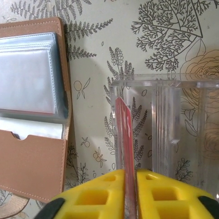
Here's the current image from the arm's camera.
Could you estimate how far the card holder at [24, 159] is from the camera?
Options: 0.08 m | 0.04 m | 0.17 m | 0.02 m
0.17 m

What's the lateral misalignment of the card holder at [24, 159] relative to the jaws?
Options: right: 0.10 m | left: 0.10 m
left: 0.10 m

